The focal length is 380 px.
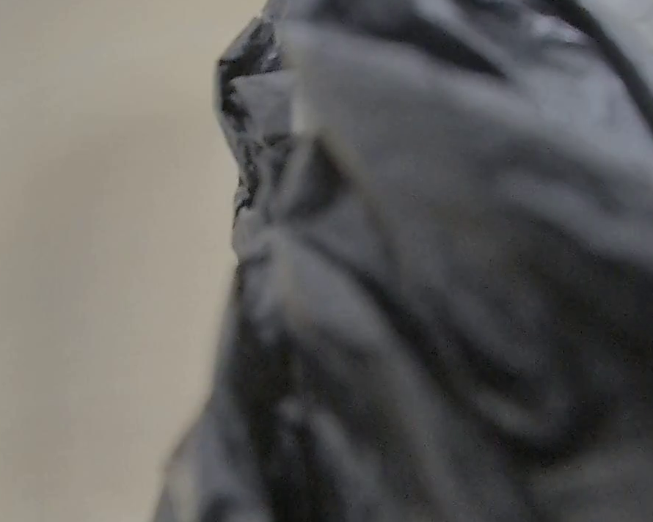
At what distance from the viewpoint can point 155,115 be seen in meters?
0.172

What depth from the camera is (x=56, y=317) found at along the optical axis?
0.143 m

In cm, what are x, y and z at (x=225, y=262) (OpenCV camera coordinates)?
(-3.9, 0.0, 15.2)

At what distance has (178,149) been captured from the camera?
0.546 feet

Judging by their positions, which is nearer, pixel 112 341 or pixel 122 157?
pixel 112 341

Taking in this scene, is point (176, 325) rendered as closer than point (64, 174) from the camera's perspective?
Yes

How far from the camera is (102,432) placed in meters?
0.125

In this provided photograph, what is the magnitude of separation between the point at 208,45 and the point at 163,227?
0.322 feet

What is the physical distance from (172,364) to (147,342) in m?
0.014

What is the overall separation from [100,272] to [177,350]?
48 millimetres

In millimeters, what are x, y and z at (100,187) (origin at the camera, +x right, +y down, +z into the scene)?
(-99, -36, 162)

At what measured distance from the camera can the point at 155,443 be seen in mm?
123

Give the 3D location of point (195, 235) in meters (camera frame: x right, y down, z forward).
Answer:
(-0.052, -0.011, 0.154)

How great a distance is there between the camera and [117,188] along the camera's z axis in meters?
0.161

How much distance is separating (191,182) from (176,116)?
0.038 metres

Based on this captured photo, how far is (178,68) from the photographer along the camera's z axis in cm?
18.0

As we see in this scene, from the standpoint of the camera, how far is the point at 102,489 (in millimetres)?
116

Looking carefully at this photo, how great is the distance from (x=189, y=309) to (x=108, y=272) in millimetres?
39

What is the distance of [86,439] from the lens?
12.4cm
